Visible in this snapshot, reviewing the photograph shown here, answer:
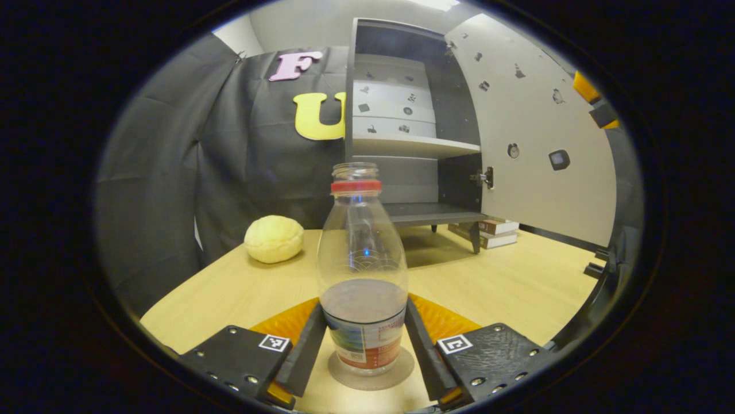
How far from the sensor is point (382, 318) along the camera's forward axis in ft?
0.319

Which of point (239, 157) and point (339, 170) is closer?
point (339, 170)

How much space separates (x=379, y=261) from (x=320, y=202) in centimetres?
68.7

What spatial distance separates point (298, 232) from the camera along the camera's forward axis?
0.460 meters

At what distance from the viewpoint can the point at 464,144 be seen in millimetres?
392

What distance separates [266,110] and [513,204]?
1.017 m

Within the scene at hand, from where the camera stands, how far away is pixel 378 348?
0.099m

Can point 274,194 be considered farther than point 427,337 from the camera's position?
Yes

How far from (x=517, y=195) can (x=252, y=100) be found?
3.694ft

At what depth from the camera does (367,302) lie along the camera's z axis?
9.8cm

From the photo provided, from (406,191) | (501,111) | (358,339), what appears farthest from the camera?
(406,191)

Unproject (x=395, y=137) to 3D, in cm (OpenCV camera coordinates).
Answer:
(6.1, -17.7, 36.5)

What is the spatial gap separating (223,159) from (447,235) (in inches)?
41.09

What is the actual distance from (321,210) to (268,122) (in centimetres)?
53.7

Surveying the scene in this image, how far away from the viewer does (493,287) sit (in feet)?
0.939

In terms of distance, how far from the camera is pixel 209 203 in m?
0.634

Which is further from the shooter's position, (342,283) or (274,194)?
(274,194)

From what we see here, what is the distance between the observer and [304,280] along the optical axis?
0.358 meters

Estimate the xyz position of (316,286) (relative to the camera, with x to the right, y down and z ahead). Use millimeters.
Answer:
(-105, 178, 341)

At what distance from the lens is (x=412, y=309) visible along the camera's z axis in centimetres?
11.0

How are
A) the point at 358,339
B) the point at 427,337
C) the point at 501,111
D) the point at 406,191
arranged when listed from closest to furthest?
1. the point at 427,337
2. the point at 358,339
3. the point at 501,111
4. the point at 406,191

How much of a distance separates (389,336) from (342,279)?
0.207 ft

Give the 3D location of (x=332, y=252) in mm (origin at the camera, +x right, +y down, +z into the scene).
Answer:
(-20, 29, 105)
